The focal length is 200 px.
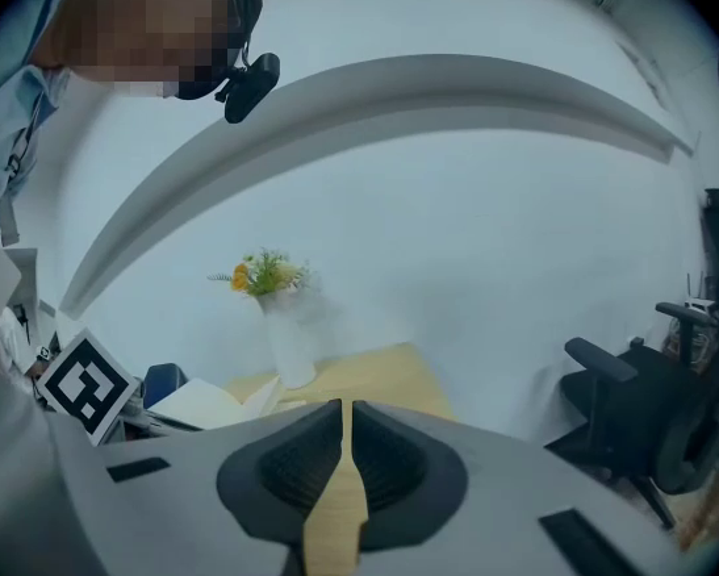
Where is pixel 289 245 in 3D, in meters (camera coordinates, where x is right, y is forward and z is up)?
(-0.210, 0.576, 0.132)

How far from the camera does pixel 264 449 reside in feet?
0.17

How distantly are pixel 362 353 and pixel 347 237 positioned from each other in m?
0.34

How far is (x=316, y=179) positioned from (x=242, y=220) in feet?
0.92

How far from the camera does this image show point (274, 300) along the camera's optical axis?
43.3 cm

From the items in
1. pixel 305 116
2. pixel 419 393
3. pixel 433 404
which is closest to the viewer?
pixel 433 404

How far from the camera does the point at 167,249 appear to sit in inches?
24.54

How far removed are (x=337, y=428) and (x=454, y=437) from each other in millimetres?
60

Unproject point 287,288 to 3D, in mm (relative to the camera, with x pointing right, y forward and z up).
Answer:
(-173, 457, -1)

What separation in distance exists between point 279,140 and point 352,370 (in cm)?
76.4

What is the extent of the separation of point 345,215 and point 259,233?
280mm

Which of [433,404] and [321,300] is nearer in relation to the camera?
[433,404]

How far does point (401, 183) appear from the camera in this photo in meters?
0.54

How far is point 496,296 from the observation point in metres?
0.53

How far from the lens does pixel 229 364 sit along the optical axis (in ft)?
2.01

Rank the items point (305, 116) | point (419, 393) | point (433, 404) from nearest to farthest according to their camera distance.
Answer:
point (433, 404) → point (419, 393) → point (305, 116)

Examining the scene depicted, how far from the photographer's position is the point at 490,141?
50.4cm

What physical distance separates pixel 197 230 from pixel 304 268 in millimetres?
474

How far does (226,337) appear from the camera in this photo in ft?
2.00

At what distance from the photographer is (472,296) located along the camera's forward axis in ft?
1.75

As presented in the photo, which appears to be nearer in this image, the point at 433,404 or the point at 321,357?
the point at 433,404

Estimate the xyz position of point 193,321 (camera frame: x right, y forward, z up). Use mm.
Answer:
(-644, 621, -124)
